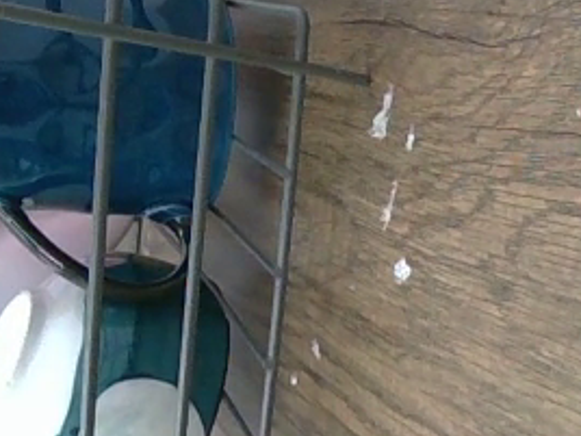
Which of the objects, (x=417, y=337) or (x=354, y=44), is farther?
(x=354, y=44)

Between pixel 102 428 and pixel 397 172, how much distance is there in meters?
0.131

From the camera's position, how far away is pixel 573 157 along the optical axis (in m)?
0.171

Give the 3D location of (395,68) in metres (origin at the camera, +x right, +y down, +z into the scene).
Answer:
(0.030, -0.042, 0.239)

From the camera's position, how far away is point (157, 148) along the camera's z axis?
0.956ft

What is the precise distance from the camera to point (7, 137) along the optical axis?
271mm

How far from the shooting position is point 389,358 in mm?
243

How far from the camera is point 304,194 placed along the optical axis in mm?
296

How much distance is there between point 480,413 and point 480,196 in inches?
2.07

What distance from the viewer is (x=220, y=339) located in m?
0.313

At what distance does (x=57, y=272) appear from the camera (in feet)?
1.053

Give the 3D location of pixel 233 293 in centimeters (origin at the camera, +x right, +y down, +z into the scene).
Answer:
(-2.3, 3.2, 36.3)

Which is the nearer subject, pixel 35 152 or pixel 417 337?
pixel 417 337

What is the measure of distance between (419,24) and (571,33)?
0.201 feet

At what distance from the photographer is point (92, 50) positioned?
0.273 metres

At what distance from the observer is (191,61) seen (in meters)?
0.289

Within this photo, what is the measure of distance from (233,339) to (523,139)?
205mm

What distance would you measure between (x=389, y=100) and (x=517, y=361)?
89 mm

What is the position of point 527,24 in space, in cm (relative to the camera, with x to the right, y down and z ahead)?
(5.3, -4.3, 18.5)

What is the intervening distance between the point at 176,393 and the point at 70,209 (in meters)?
0.076
